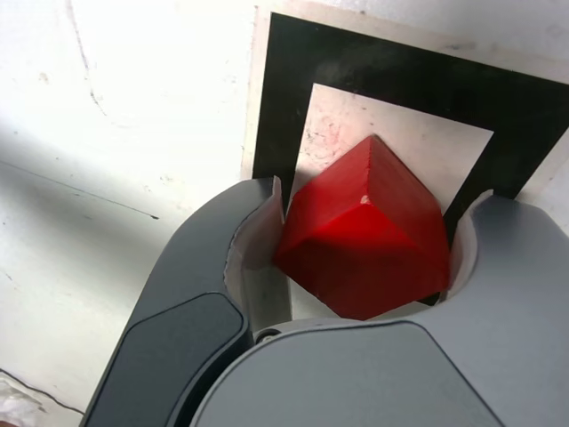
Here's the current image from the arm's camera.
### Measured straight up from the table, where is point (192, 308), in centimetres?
Around 8.2 centimeters.

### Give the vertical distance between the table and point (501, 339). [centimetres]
Around 7.9 centimeters.

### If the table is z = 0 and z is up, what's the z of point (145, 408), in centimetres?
Around 10.2 centimeters.

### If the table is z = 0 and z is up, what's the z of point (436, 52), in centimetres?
Around 0.0 centimeters.

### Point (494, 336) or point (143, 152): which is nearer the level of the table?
Point (143, 152).

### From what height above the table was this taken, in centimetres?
Around 11.9 centimeters.

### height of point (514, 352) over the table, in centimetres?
Around 8.1 centimeters.

